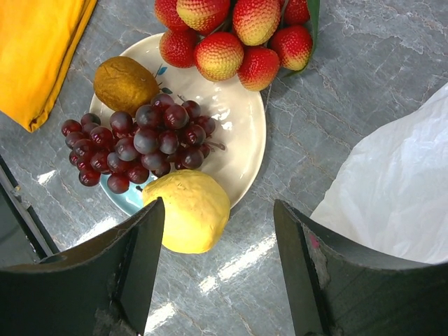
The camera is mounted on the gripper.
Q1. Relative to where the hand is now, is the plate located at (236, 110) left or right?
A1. It's right for the plate located at (236, 110).

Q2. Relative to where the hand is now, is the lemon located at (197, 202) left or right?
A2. It's left for the lemon located at (197, 202).

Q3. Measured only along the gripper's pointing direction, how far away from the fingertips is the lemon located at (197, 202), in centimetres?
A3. Still 4.6 cm.

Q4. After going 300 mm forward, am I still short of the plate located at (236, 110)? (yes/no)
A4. no

